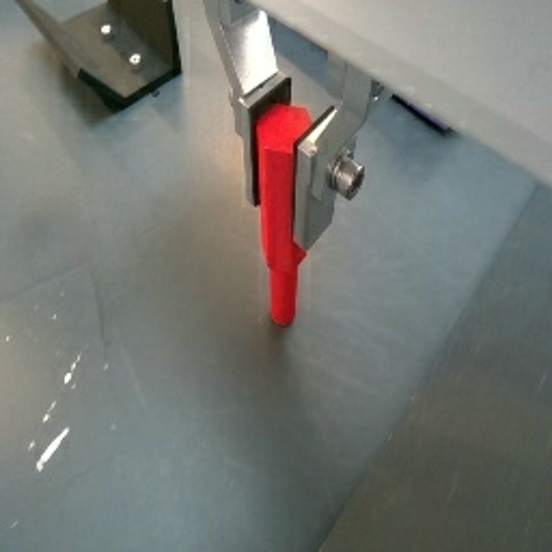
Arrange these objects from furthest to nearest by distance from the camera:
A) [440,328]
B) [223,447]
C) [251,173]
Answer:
[440,328]
[223,447]
[251,173]

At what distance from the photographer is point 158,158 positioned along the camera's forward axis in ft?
0.846

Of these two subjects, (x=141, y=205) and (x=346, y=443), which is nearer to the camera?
(x=346, y=443)

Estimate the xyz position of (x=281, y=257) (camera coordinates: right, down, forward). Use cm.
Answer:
(0.5, -0.6, 16.0)

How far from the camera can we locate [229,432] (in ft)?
0.573

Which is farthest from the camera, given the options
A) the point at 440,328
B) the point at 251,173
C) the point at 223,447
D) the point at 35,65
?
the point at 35,65

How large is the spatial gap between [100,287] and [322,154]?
159mm

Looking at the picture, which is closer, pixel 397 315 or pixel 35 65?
pixel 397 315

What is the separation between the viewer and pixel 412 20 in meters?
0.063

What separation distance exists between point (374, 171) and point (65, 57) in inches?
9.49

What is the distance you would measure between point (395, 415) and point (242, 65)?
5.91 inches

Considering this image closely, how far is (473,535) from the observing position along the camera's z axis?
118mm

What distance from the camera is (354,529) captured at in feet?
0.472

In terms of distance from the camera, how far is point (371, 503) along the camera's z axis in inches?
5.83

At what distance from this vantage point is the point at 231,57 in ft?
0.409

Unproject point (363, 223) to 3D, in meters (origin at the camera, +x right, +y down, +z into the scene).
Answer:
(0.066, -0.028, 0.236)

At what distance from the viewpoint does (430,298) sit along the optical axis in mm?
212

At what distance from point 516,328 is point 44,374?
25.2cm

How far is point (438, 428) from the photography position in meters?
0.155

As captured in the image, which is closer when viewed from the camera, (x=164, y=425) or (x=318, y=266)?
(x=164, y=425)

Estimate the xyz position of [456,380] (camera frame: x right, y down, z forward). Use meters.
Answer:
(0.094, 0.040, 0.168)

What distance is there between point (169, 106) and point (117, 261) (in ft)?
0.399

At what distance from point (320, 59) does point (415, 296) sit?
202 mm
